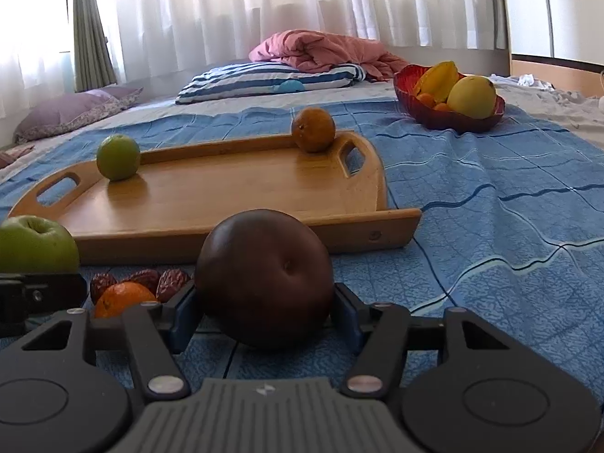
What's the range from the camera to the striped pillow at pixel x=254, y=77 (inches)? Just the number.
47
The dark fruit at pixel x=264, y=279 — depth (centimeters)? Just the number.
11
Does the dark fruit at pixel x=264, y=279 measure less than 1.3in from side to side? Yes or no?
No
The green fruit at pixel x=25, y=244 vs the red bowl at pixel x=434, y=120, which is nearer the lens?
green fruit
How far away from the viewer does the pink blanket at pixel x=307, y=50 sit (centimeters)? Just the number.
114
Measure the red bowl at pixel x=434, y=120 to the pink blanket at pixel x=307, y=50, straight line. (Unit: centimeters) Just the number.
79
